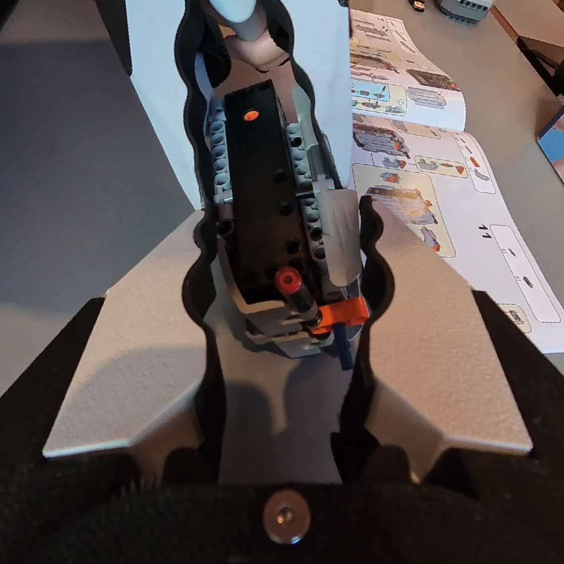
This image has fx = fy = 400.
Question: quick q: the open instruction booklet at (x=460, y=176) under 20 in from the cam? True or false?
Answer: true

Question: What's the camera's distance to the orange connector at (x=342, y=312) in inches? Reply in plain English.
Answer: About 5.2 in from the camera.

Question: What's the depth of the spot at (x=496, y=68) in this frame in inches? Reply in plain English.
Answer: 15.6 in from the camera.

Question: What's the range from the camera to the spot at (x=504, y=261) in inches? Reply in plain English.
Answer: Maybe 9.7 in.

